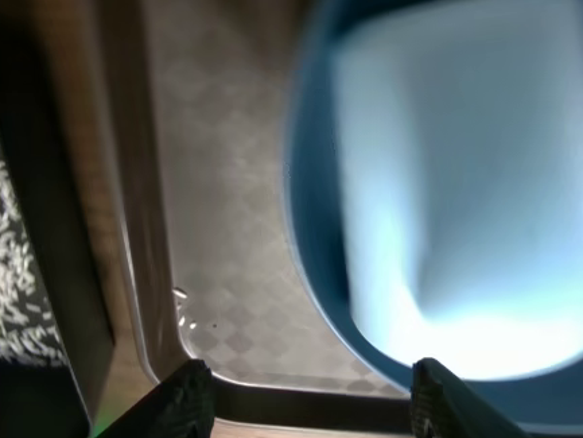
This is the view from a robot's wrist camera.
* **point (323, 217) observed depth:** 5.4 inches
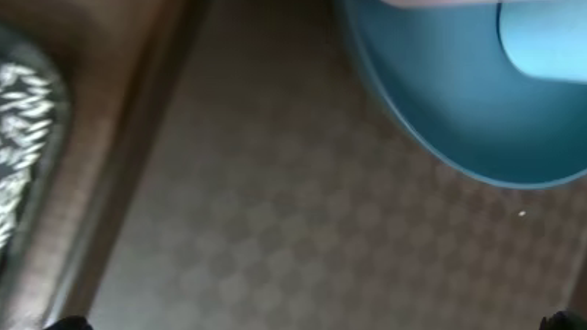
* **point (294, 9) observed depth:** 8.5 inches
